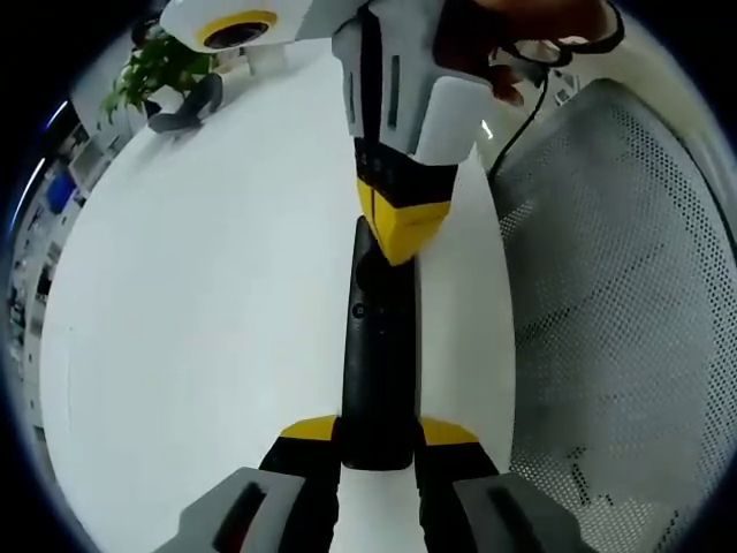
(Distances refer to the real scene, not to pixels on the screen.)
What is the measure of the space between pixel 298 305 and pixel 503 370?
0.13m

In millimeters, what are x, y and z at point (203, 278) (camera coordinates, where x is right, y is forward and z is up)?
(-138, 154, 13)

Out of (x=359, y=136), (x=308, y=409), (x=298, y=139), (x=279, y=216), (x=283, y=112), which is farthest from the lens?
(x=283, y=112)

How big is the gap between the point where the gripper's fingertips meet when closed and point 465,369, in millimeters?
51

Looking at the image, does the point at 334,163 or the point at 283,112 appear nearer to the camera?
the point at 334,163

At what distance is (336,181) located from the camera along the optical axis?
0.18 meters

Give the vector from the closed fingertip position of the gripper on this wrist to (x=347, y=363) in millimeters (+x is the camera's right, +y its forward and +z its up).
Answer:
(-15, 1, 14)

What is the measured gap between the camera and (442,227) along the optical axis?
162 millimetres

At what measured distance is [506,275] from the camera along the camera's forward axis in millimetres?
147

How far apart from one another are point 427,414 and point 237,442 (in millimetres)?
120

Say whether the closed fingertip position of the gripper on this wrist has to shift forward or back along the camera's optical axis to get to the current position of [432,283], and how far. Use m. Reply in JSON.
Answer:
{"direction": "forward", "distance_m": 0.022}

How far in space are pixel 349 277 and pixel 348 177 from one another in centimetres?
9.1

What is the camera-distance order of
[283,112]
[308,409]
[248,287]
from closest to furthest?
1. [308,409]
2. [248,287]
3. [283,112]

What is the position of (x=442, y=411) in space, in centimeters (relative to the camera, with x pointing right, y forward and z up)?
(3.4, 11.9, -6.4)

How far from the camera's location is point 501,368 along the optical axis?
0.13 meters

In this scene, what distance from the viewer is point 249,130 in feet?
0.75

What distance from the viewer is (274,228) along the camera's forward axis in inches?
6.57

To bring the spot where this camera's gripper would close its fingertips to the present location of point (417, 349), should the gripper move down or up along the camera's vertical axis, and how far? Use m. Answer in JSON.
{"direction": "up", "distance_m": 0.021}

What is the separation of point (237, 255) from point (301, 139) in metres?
0.14

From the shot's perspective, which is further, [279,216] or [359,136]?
[279,216]

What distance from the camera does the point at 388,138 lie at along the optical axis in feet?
0.23

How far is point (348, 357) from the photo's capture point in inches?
4.98

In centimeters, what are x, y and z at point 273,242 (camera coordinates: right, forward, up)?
(-7.8, 16.3, 3.8)

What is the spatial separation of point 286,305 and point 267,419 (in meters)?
0.07

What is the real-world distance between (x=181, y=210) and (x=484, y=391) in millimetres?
313

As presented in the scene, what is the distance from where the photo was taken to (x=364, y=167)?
0.10 metres

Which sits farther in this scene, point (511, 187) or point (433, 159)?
point (511, 187)
